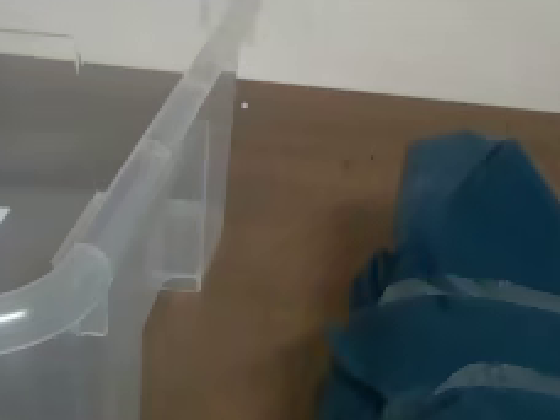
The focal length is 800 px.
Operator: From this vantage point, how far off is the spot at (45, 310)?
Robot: ~18.9 cm.
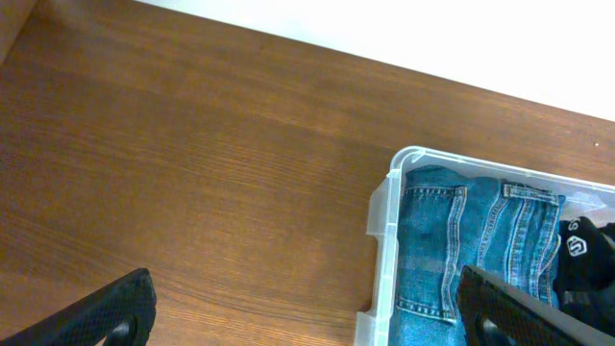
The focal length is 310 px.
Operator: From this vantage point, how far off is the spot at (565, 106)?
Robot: ~53.5 cm.
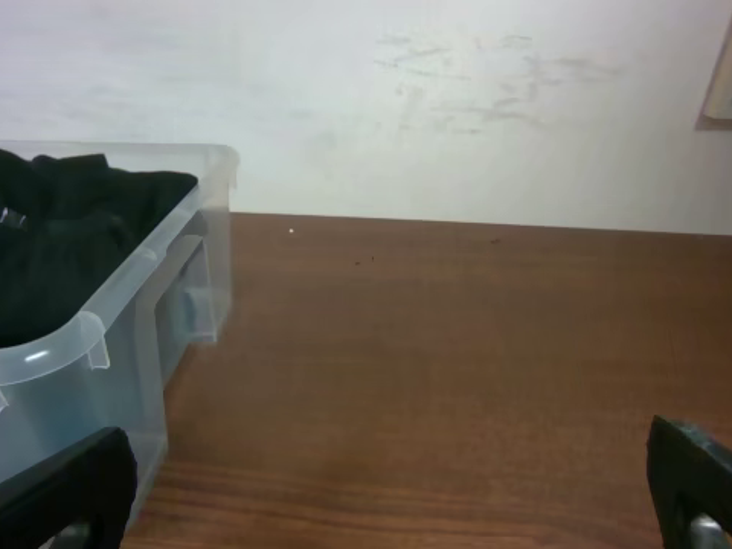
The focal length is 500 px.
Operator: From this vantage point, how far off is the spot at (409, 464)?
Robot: ~30.5 cm.
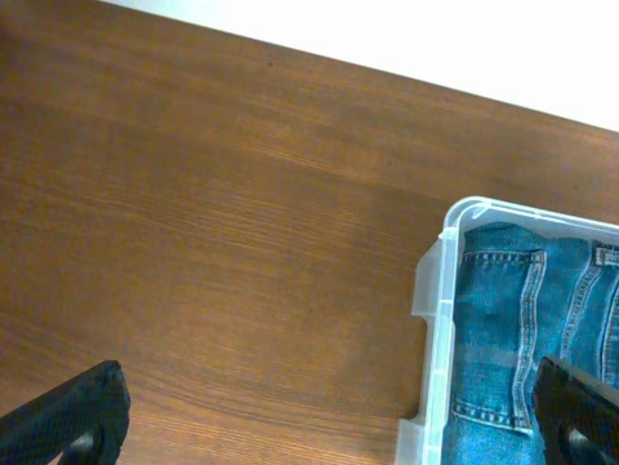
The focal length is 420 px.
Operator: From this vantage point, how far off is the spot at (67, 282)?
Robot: ~43.2 cm.
